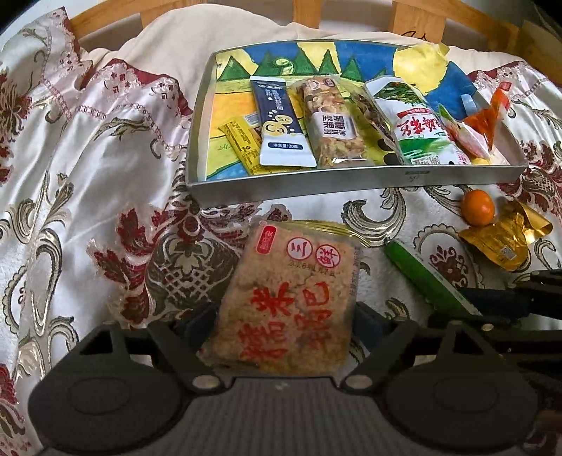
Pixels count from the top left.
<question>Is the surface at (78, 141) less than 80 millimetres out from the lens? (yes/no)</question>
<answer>no</answer>
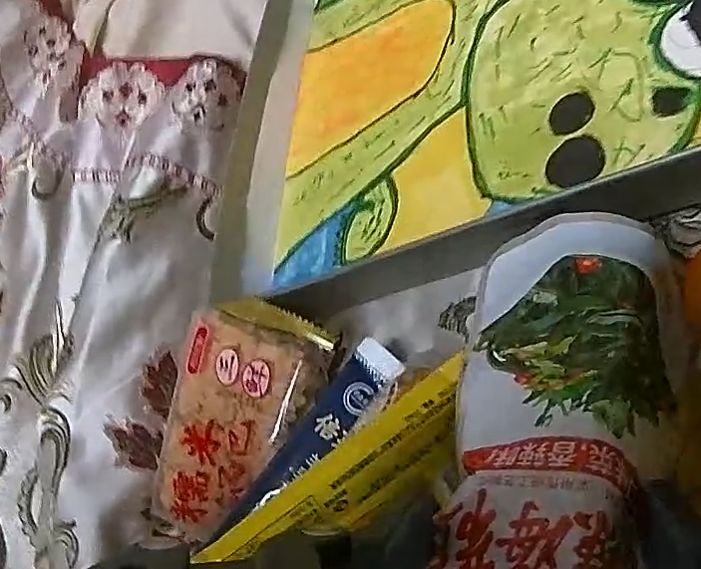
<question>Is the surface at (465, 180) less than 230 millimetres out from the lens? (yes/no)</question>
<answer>no</answer>
